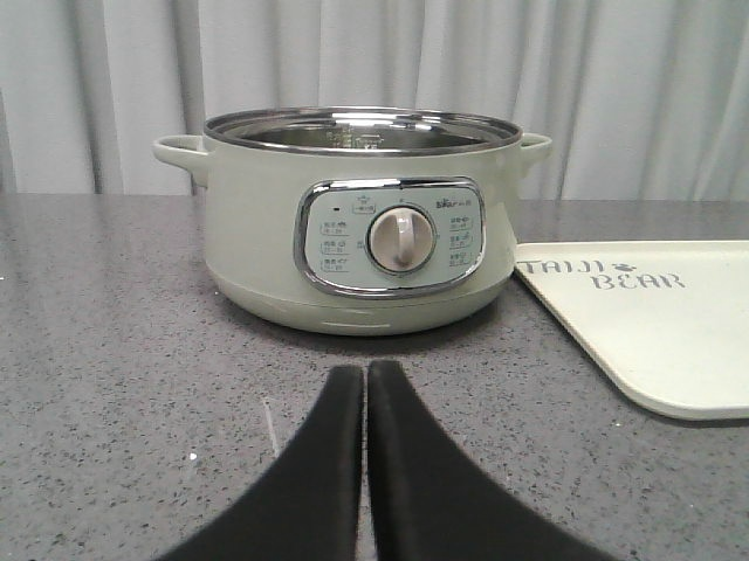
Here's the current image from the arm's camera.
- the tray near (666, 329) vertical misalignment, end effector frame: down: 12.9 cm
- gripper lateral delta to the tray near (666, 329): right: 22.0 cm
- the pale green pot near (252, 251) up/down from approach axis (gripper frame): down: 6.3 cm
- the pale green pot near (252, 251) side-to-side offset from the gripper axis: left: 6.7 cm
